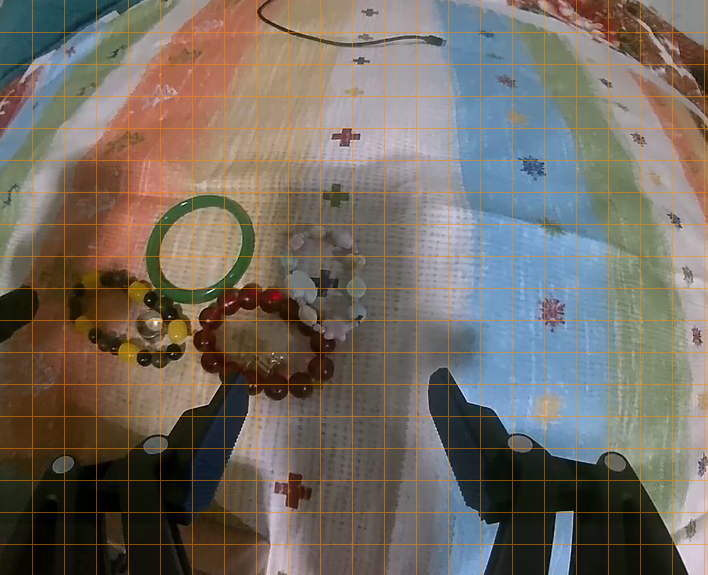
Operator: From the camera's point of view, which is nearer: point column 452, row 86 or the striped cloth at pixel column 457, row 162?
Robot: the striped cloth at pixel column 457, row 162
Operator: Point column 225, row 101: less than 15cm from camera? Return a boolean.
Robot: false
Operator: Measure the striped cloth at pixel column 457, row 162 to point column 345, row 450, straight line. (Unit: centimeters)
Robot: 19.6cm
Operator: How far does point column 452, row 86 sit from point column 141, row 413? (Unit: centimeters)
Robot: 33.9cm
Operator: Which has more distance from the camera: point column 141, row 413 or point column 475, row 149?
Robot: point column 475, row 149
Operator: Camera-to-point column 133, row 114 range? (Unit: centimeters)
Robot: 24.3cm
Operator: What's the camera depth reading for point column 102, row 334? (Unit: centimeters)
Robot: 17.0cm
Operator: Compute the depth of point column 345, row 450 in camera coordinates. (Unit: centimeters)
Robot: 15.9cm
